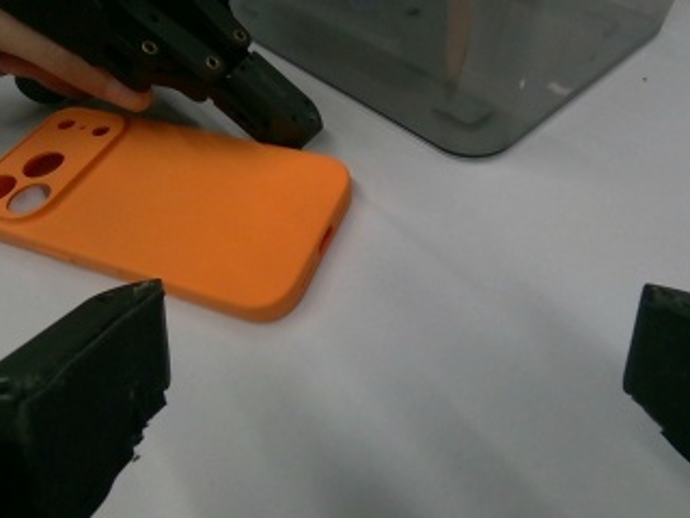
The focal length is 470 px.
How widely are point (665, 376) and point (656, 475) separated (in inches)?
2.42

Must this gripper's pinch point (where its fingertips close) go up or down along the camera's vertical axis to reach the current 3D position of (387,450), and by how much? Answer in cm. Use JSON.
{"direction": "down", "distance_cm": 4.7}

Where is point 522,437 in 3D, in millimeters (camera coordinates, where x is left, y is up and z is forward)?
(-49, -49, 129)

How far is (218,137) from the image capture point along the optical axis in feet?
0.664

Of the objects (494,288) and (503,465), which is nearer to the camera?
(503,465)

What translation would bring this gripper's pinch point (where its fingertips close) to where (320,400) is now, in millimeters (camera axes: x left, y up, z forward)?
(17, -36, 28)

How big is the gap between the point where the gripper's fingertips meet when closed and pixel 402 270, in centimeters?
5.5

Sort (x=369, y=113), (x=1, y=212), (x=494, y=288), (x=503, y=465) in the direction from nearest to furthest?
(x=503, y=465) < (x=494, y=288) < (x=1, y=212) < (x=369, y=113)

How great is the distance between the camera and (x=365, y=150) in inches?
8.14

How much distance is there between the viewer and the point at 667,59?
0.231 metres

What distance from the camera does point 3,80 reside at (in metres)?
0.273

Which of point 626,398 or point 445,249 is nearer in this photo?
point 626,398

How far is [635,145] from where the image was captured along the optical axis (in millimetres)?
196

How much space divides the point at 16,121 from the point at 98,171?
0.095 m

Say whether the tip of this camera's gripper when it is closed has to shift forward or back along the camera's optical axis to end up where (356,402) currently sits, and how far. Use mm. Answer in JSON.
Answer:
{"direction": "forward", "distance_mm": 27}

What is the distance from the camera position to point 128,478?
0.131 m

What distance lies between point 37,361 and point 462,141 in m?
0.179

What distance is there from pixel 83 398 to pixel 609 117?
0.226 metres

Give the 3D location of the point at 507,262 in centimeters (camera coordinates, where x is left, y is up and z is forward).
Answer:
(-5.7, -0.1, 16.5)

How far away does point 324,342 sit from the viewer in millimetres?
152

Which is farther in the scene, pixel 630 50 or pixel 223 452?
pixel 630 50

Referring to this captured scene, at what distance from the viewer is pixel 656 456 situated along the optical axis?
12.3 centimetres

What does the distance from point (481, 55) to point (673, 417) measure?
13.9cm

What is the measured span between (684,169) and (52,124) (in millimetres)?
272

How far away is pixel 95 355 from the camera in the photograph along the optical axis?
0.066m

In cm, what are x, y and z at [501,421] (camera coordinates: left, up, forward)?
(-4.4, -4.6, 13.2)

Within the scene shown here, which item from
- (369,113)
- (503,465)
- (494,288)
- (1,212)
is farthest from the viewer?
(369,113)
